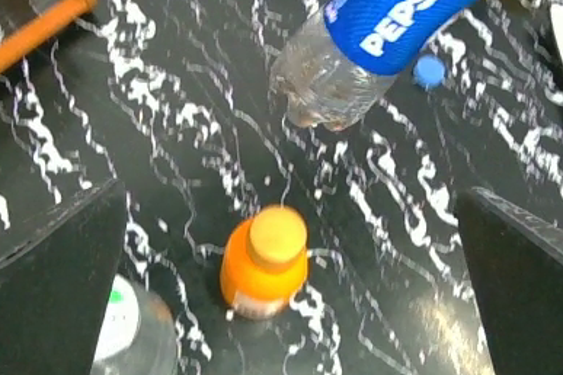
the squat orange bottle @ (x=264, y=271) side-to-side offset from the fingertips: Left by 0.025 meters.
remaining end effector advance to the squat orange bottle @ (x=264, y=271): 0.092 meters.
